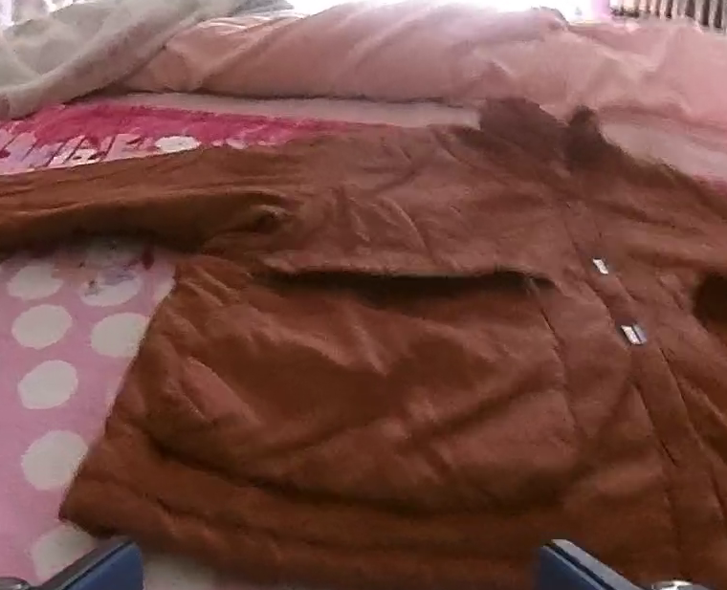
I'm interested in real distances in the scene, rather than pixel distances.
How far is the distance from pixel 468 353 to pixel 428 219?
17.5 cm

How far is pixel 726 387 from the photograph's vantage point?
382 millimetres

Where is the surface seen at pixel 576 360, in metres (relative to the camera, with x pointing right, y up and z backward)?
(0.116, -0.034, -0.376)

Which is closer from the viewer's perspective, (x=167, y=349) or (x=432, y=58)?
(x=167, y=349)

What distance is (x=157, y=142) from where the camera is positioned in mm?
717

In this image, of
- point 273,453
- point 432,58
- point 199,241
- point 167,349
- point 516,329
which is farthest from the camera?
point 432,58

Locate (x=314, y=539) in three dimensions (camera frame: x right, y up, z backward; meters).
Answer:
(-0.019, -0.095, -0.266)

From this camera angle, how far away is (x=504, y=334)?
39.3 cm

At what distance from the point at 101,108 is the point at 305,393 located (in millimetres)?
682

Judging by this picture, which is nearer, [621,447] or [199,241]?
[621,447]

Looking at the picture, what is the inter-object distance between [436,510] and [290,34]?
33.62 inches

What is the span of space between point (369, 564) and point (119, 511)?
3.93 inches

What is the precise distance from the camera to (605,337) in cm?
39.9

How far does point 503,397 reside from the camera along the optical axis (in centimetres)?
33.8

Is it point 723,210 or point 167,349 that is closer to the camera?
point 167,349

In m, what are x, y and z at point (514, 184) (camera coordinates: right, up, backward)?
(0.132, 0.099, -0.613)

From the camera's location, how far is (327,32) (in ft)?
3.255

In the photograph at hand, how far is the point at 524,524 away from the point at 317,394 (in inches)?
4.43

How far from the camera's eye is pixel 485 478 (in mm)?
290

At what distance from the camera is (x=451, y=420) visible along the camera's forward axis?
0.319 m

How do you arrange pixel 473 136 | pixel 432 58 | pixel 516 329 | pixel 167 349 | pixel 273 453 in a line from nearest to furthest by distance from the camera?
pixel 273 453 < pixel 167 349 < pixel 516 329 < pixel 473 136 < pixel 432 58

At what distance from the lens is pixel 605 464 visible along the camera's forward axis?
0.316 metres

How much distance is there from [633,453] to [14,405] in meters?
0.311
